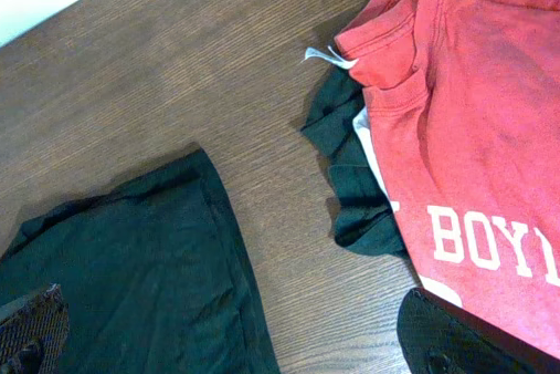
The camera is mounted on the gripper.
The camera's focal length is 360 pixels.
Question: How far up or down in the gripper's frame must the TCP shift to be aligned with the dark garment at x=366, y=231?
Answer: Down by 90 millimeters.

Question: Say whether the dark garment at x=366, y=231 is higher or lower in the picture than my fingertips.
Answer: Higher.

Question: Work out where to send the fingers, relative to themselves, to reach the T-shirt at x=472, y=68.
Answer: Right by 180 millimeters, up by 32 millimeters, forward by 208 millimeters.

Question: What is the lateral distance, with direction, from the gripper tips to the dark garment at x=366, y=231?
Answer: Right by 107 millimeters.

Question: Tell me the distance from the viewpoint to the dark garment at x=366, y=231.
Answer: 288 millimeters.

